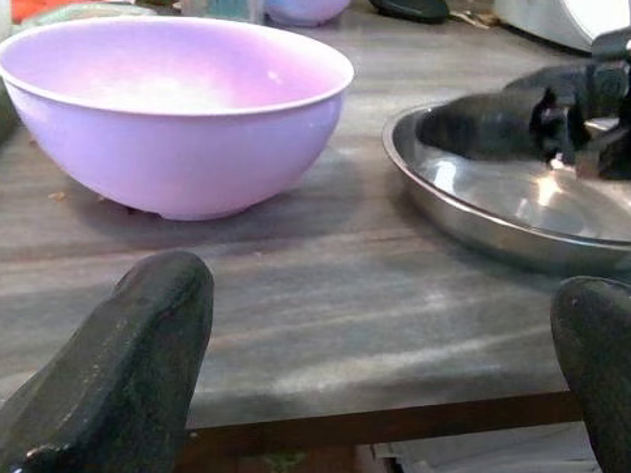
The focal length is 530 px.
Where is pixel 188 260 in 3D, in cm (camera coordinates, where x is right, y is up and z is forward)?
(-2.2, -0.4, 9.5)

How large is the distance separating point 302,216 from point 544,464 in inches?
24.47

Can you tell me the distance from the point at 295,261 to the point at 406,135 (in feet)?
0.34

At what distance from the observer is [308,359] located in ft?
0.57

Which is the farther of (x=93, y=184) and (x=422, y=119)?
(x=422, y=119)

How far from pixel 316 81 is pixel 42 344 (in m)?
0.17

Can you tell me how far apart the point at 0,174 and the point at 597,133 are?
266 millimetres

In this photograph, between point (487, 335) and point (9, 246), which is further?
point (9, 246)

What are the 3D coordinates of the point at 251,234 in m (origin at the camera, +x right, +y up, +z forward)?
(-0.027, 0.001, 0.234)

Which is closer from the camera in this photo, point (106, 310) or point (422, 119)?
point (106, 310)

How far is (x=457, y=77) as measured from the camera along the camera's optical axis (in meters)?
0.48

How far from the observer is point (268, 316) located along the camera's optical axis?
19.1 cm

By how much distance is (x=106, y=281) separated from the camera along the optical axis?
0.663 feet

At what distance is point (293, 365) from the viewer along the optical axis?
172mm

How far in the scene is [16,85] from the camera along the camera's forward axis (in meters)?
0.19

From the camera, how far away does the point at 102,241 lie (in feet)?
0.73

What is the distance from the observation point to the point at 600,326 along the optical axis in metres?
0.08

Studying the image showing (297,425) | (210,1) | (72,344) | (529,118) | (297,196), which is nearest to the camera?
(72,344)

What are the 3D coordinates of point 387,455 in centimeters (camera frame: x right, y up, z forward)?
(9.4, -28.3, 67.5)

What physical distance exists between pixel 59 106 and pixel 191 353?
13.1 cm

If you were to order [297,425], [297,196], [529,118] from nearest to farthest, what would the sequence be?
1. [297,425]
2. [529,118]
3. [297,196]

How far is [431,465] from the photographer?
66.4 cm

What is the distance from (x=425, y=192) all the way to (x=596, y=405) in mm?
154
